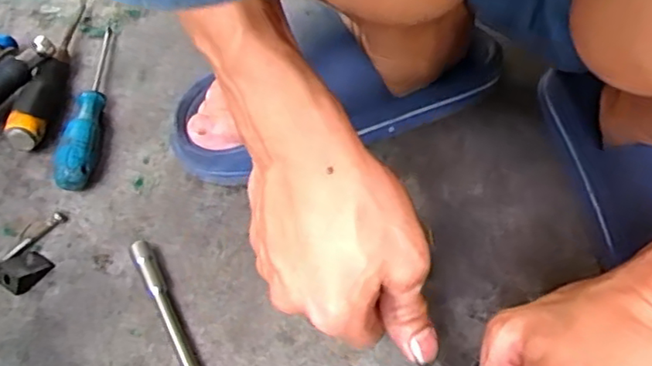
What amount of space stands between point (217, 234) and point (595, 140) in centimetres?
27.7

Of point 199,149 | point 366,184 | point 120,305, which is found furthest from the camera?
point 199,149

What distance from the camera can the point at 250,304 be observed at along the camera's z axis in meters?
0.38

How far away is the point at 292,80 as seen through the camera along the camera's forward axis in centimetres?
26.8

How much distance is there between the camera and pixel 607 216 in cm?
40.2

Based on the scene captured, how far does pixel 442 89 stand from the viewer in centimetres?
48.3

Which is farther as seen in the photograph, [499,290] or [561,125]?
[561,125]

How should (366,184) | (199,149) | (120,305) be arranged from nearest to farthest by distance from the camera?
(366,184), (120,305), (199,149)

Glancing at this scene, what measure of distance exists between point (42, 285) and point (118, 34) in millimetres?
273

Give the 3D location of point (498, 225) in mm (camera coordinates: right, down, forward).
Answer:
(119, 30, 427)

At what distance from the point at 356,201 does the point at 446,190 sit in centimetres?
18.1

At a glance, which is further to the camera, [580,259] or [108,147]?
[108,147]

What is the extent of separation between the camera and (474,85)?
49.6cm

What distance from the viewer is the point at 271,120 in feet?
0.90

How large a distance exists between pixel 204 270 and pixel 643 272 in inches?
9.97

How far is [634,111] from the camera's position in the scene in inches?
14.17

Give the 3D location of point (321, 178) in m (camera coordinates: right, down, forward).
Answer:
(-0.002, -0.002, 0.276)

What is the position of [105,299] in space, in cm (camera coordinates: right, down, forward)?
(-14.2, 7.6, 37.9)

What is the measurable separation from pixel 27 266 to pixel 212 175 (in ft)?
0.45

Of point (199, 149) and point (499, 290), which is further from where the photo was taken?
point (199, 149)

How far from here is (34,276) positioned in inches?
14.96

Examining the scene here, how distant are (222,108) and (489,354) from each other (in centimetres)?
27.3

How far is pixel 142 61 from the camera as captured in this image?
53.9 centimetres
